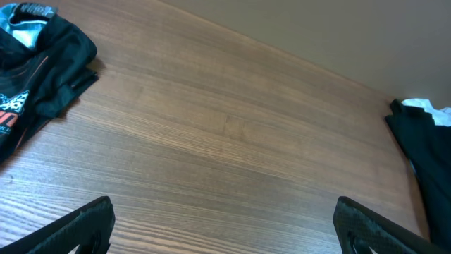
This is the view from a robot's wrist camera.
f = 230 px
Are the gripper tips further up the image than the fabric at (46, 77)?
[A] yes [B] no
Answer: B
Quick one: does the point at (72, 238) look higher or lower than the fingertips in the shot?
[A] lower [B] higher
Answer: A
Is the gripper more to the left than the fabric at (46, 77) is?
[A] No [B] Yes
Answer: A
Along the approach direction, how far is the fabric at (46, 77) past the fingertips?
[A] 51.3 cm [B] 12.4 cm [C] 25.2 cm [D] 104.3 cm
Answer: C
